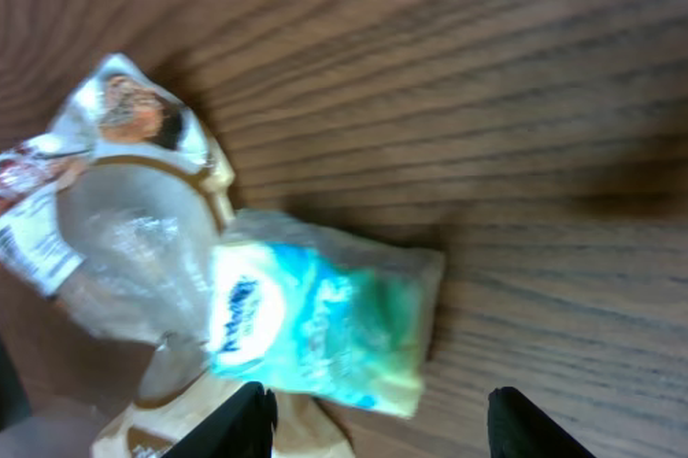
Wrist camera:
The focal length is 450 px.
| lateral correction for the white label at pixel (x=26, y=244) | left |
